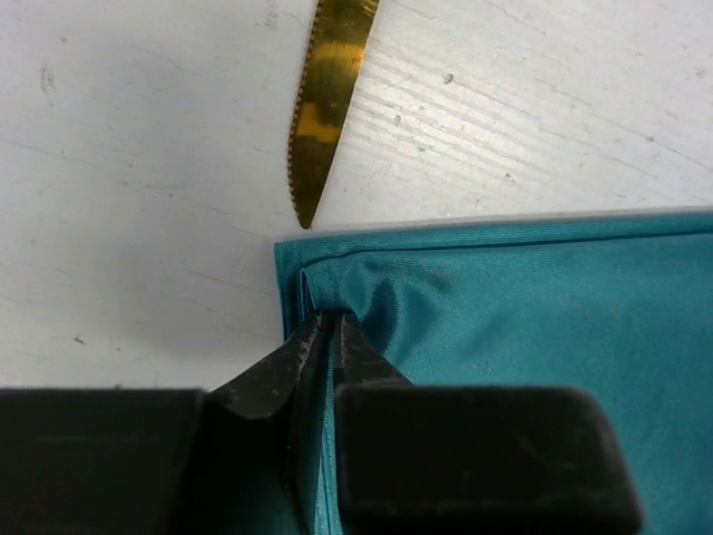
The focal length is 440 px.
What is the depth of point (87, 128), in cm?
12.4
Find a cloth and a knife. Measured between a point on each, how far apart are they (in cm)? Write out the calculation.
Cloth: pixel (597, 305), depth ~ 16.3 cm
Knife: pixel (342, 21), depth ~ 12.0 cm
Difference across the image ~ 12.5 cm
Depth difference = 16.3 - 12.0 = 4.3 cm
Straight-line distance = sqrt(difference across the image**2 + depth difference**2) = sqrt(12.5**2 + 4.3**2) = 13.2 cm
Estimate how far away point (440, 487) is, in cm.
3.0
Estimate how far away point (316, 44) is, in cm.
12.2
